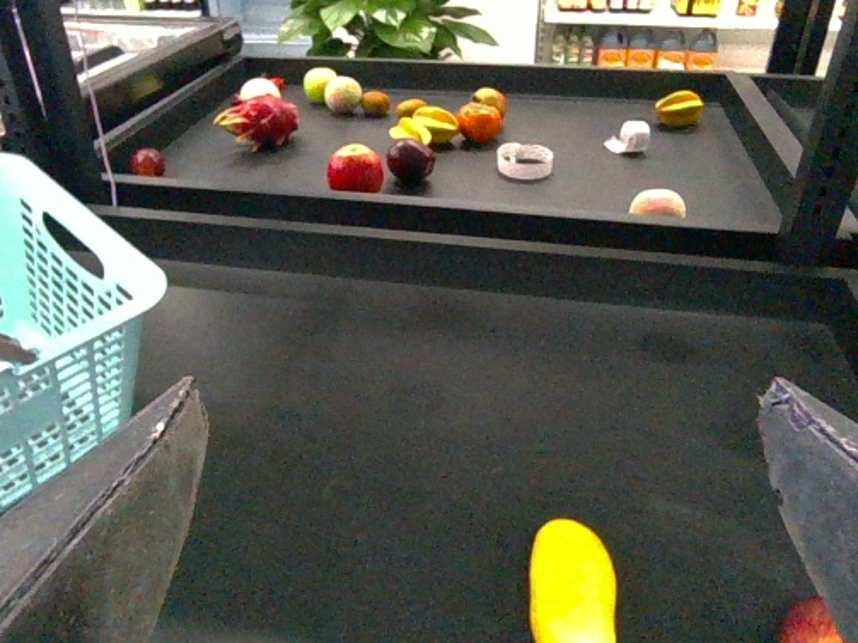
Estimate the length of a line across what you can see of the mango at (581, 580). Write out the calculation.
True size: about 6.5 cm
Edge pixels: (529, 580), (616, 580)
Size in pixels = 616 - 529 = 87 px
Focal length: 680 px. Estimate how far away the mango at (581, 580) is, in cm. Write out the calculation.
Distance from the camera = focal length * true size / size in pixels = 680 * 6.5 / 87 = 50.8 cm
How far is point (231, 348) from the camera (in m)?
0.791
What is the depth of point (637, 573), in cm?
54.0
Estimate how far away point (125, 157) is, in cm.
117.1
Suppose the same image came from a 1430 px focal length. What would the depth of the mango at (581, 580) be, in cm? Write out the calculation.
Distance from the camera = focal length * true size / size in pixels = 1430 * 6.5 / 87 = 106.8 cm
